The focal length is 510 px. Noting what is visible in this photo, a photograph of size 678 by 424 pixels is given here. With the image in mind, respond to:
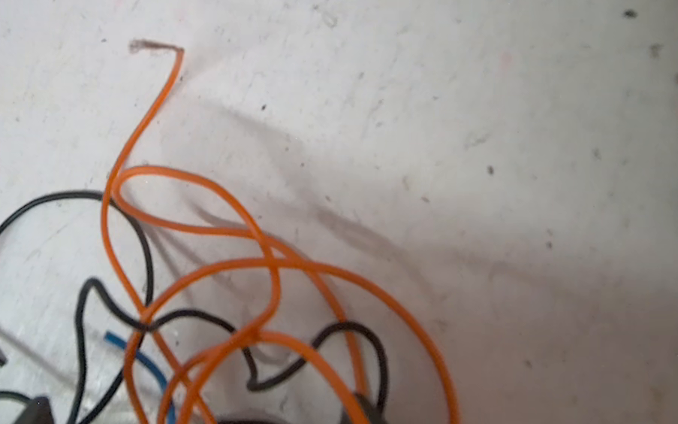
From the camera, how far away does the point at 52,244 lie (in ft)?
0.433

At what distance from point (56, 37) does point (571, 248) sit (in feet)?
0.464

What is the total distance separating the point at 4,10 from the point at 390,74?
12.7cm

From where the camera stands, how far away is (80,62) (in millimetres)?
134

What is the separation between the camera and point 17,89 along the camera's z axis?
0.451 ft

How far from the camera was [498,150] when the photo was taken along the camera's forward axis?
11.7 centimetres

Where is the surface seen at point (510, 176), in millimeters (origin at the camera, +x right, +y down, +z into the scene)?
(32, -8, 116)

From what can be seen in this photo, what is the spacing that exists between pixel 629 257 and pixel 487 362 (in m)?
0.031

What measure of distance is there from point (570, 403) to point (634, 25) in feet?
0.223

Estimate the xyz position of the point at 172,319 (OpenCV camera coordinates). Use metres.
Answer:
(-0.042, 0.026, 0.125)

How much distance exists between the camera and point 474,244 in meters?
0.117

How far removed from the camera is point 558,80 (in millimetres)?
116

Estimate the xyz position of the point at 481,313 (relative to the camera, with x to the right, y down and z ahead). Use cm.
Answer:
(2.6, 1.8, 11.6)

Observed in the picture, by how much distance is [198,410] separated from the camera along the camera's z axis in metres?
0.122

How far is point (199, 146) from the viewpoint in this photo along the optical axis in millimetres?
127

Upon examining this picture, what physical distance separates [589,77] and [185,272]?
0.313 feet

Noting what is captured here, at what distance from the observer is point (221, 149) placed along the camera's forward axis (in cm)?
12.6

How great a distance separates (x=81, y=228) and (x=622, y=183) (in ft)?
0.405
